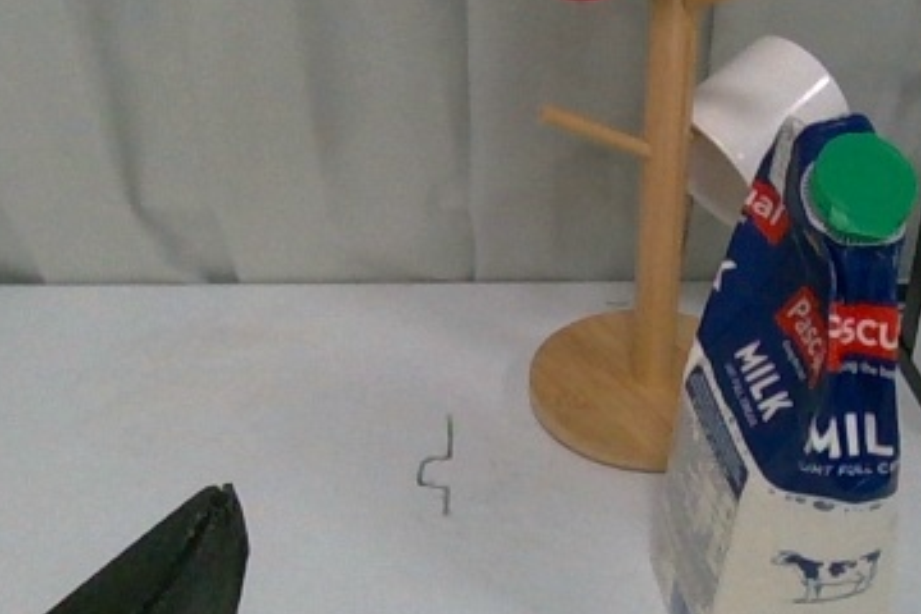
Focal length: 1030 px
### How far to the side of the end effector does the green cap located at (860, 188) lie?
Looks like 7.6 cm to the right.

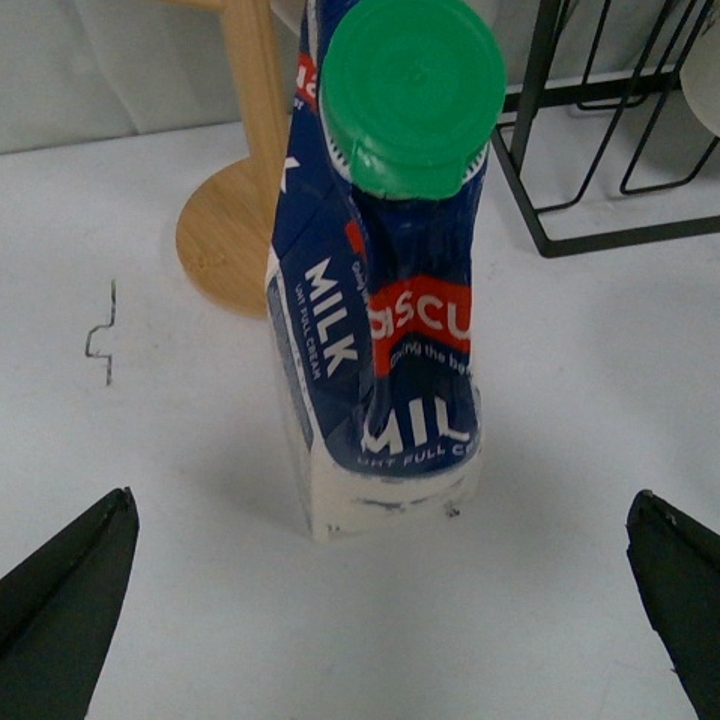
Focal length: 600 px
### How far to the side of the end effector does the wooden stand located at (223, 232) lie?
Looks like 6.0 cm to the left.

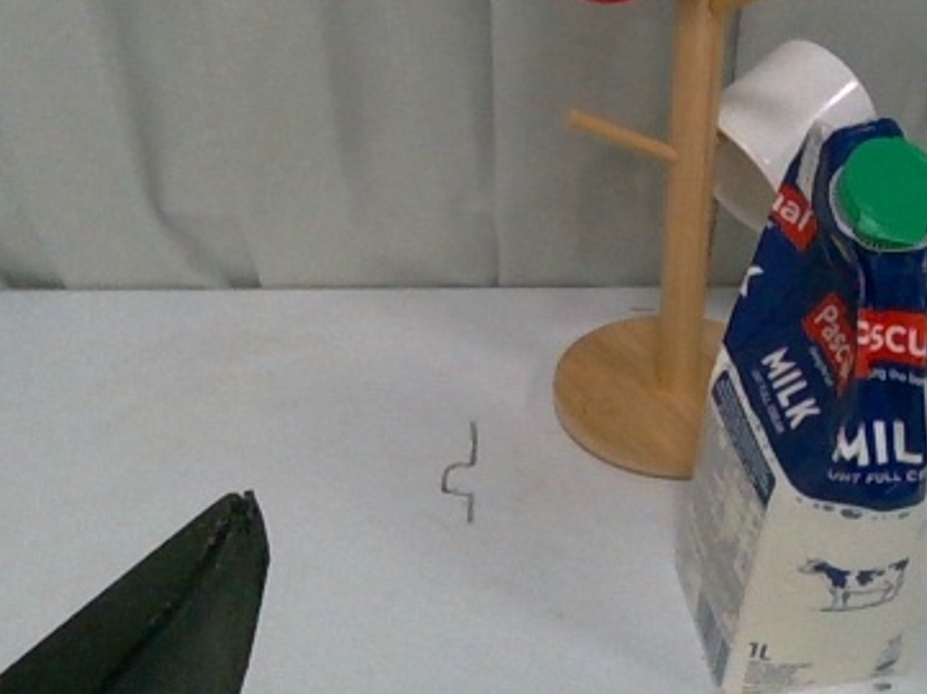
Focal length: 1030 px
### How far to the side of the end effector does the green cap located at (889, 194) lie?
Looks like 7.7 cm to the right.

